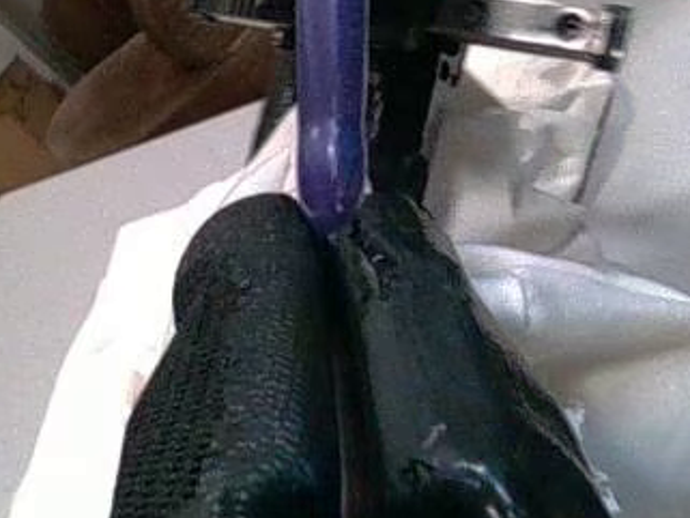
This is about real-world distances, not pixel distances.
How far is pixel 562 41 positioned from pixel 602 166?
0.501ft

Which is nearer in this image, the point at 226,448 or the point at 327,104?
the point at 226,448

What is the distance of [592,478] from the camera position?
6.7 cm

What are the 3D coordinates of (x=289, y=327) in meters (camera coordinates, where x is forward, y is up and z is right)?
(0.069, -0.005, -0.004)

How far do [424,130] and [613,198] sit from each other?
117 millimetres

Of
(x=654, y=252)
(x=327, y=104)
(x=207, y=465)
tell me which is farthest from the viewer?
(x=654, y=252)

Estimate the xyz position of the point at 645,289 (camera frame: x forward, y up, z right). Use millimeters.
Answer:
(164, -5, 53)

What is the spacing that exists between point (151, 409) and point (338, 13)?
44mm

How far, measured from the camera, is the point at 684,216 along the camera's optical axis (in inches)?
11.74

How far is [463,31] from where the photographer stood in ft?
0.666

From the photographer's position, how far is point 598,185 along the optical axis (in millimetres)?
326

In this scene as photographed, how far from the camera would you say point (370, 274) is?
0.078 metres

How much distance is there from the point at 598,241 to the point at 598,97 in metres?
0.070

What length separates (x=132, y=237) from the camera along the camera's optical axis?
21.57 inches

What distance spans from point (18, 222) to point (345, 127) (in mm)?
705

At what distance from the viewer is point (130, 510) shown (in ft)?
0.199

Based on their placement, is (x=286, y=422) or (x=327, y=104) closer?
(x=286, y=422)

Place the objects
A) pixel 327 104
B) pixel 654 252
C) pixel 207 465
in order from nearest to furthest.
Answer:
pixel 207 465 → pixel 327 104 → pixel 654 252

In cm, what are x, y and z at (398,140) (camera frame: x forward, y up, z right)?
(22.6, 3.0, 1.3)

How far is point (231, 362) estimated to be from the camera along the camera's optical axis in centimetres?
6.5

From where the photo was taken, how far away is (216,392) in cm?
6.3

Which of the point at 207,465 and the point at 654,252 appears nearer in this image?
the point at 207,465
